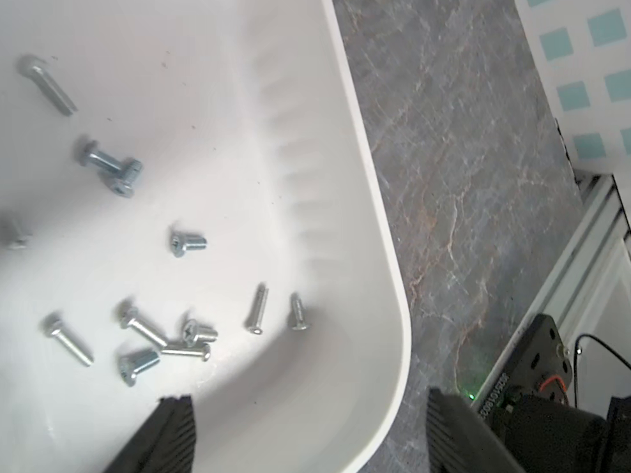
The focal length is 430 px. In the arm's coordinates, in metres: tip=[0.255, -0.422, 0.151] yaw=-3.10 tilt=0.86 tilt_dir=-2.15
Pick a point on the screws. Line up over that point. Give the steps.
Screws: pixel (142, 328)
Spot straight below the gripper: (157, 348)
Gap right in the picture ≈ -0.008 m
Gap up in the picture ≈ 0.008 m
Picture right, in the arm's axes = (cos(yaw), sin(yaw)) = (cos(-3.10), sin(-3.10)) = (-0.999, -0.042)
Picture up, in the arm's axes = (-sin(yaw), cos(yaw)) = (0.042, -0.999)
Move = gap right × picture right + gap up × picture up = -0.008 × (-0.999, -0.042) + 0.008 × (0.042, -0.999) = (0.008, -0.008) m
Target = tip + move = (0.255, -0.422) + (0.008, -0.008) = (0.263, -0.430) m
Length of the move = √(0.008² + (-0.008)²) = 0.011 m
Lined up already (within 0.02 m)? 0.011 < 0.02, so yes
